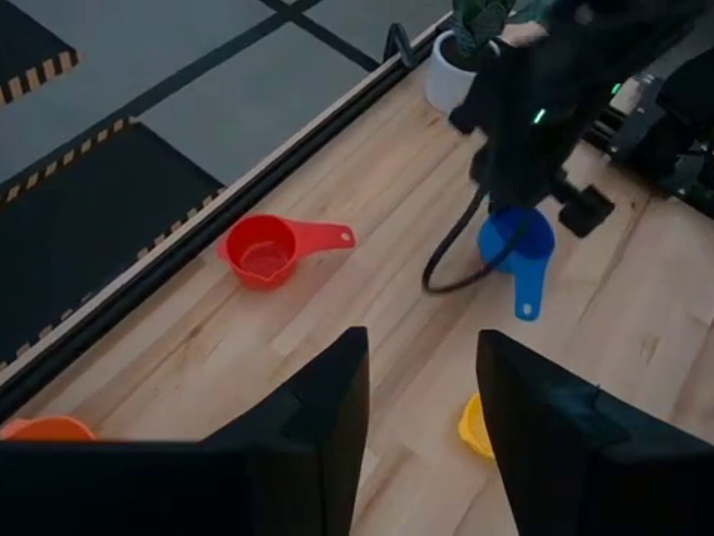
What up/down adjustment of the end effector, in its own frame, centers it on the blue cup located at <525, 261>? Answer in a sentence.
The gripper's vertical error to the blue cup located at <525, 261>, expressed in its own frame, is 3.9 in down.
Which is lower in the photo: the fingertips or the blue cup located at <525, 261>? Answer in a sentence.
In the photo, the fingertips appear lower than the blue cup located at <525, 261>.
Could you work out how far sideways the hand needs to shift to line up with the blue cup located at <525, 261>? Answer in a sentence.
The left/right gap between the gripper fingers and the blue cup located at <525, 261> measures 5.0 in to the right.
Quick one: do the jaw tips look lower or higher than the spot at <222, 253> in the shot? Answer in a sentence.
The jaw tips are lower in the shot.
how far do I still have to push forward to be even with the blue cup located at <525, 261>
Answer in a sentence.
The forward distance from the fingertips along the tool axis to the blue cup located at <525, 261> is 14.4 in.
